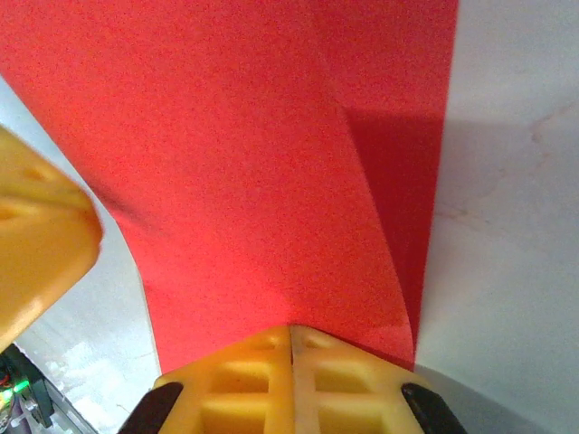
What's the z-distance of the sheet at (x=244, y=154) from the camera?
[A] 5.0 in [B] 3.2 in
[B] 3.2 in
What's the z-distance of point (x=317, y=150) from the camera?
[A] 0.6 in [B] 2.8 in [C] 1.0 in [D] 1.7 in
[B] 2.8 in
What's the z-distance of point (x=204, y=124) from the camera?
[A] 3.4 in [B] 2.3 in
[A] 3.4 in
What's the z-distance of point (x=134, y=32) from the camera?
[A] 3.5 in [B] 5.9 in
[A] 3.5 in
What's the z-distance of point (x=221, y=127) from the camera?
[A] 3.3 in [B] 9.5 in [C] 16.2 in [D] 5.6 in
[A] 3.3 in
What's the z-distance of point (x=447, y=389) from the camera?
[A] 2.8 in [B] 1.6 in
[A] 2.8 in
